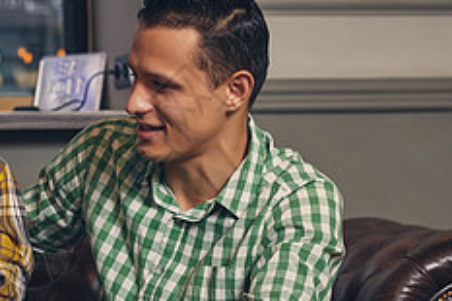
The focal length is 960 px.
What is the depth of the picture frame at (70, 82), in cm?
250.6
